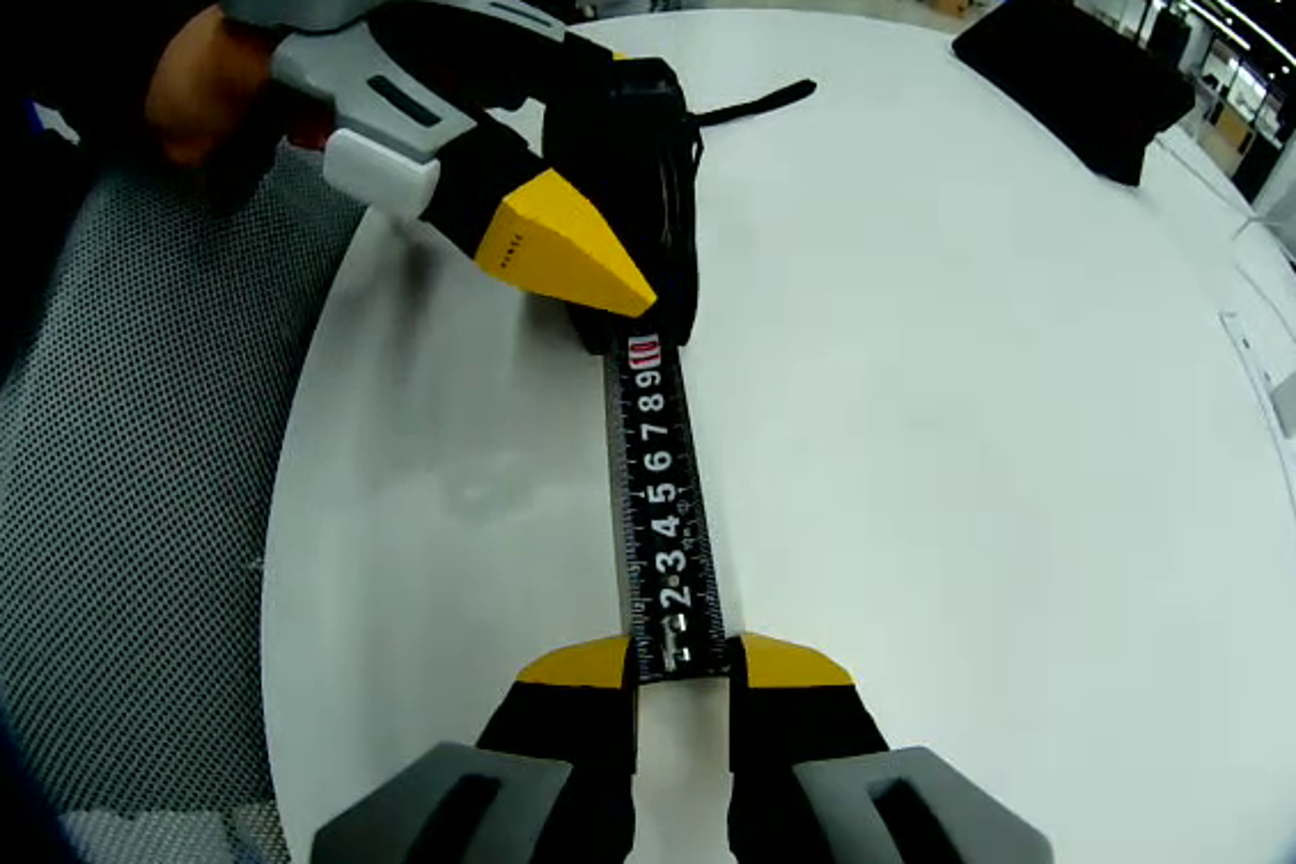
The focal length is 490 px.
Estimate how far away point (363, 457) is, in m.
0.155
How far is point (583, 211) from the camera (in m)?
0.119
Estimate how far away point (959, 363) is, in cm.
16.5
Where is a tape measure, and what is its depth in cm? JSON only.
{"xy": [673, 603], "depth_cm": 10.9}
